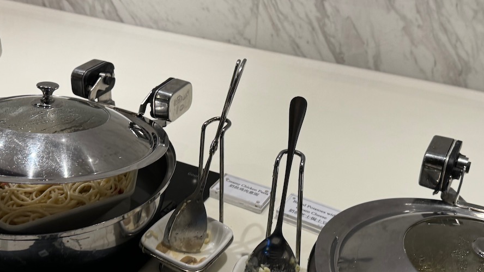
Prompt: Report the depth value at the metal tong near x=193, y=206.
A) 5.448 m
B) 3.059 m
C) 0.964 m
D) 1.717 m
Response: C

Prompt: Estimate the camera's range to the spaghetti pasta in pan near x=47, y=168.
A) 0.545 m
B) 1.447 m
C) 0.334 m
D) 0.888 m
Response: D

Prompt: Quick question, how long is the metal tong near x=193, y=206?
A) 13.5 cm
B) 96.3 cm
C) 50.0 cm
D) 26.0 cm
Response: D

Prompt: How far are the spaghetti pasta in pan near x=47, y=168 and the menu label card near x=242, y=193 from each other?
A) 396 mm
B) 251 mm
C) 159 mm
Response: A

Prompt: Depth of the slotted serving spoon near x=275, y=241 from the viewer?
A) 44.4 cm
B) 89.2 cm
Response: B

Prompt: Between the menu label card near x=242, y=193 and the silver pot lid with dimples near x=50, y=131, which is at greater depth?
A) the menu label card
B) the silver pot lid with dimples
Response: A

